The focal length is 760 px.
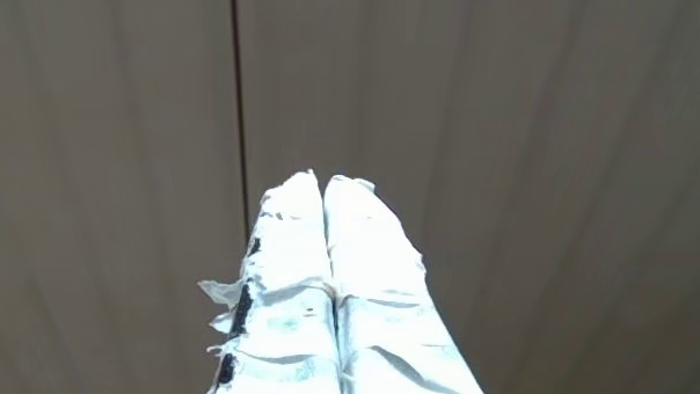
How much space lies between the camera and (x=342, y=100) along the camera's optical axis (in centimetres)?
37.5

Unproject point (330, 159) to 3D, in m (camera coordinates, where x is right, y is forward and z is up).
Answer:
(-0.011, 0.405, 0.019)

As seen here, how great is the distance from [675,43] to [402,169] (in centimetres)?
13.7

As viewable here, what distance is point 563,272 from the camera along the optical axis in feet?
1.60

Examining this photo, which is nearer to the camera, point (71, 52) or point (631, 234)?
point (71, 52)

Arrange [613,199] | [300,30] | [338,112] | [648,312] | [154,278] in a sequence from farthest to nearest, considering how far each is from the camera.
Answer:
[648,312] → [154,278] → [613,199] → [338,112] → [300,30]

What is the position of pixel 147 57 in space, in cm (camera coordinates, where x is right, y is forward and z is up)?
(-9.4, 35.0, 6.5)

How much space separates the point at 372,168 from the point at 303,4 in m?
0.11

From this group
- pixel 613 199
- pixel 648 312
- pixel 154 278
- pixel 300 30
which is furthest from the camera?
pixel 648 312

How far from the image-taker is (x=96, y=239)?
447 millimetres

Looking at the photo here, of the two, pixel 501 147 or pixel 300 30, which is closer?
pixel 300 30

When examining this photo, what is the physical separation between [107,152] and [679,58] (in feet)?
0.92

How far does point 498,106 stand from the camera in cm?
38.3

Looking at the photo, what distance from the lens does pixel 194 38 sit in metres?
0.34

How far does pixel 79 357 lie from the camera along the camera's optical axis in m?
0.55

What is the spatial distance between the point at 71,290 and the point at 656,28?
14.52 inches

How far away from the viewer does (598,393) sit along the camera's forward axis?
1.991ft

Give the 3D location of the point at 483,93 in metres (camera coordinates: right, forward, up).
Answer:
(0.062, 0.378, 0.049)

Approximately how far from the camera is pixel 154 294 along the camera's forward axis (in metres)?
0.49

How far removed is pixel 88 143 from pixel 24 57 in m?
0.06

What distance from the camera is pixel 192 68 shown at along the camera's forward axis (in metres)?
0.36

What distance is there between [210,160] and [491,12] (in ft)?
0.52

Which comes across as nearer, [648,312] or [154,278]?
[154,278]
